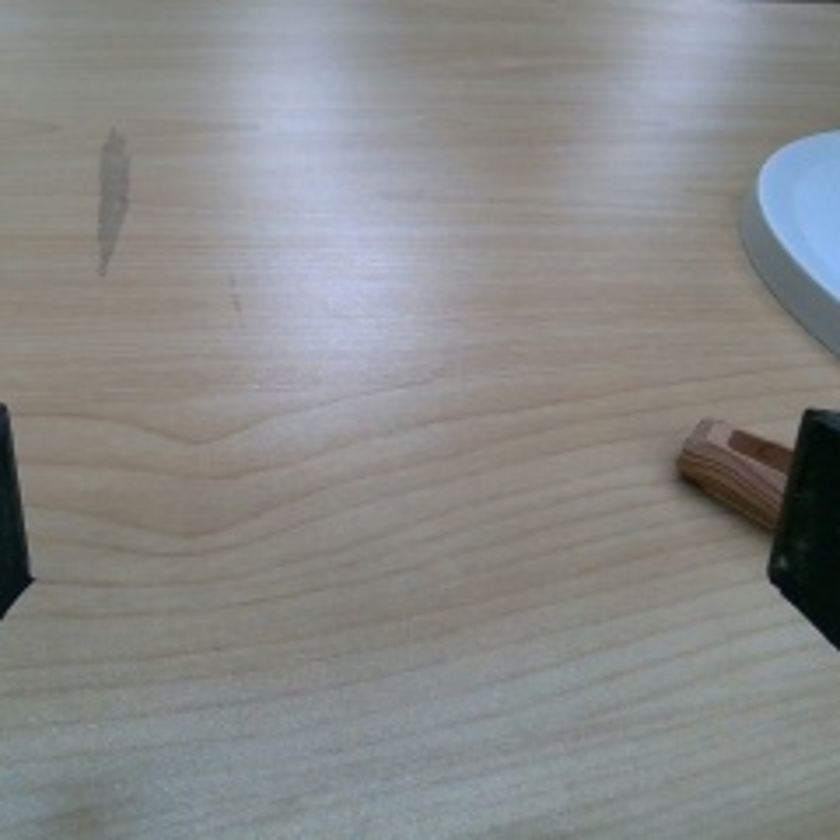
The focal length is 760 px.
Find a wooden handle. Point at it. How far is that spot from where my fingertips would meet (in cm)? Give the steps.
Where the fingertips would meet: pixel (386, 434), depth ≈ 11.2 cm
Wooden handle: pixel (733, 463), depth ≈ 16.0 cm
Forward = object depth - fingertip depth = 16.0 - 11.2 = 4.8 cm
Right of the fingertips ≈ 7.8 cm
Down from the fingertips ≈ 0.7 cm
Straight-line distance = sqrt(forward^2 + right^2 + down^2) = sqrt(4.8^2 + 7.8^2 + 0.7^2) = 9.2 cm
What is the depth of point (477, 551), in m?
0.151
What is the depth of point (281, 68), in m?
0.326
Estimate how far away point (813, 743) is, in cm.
12.8
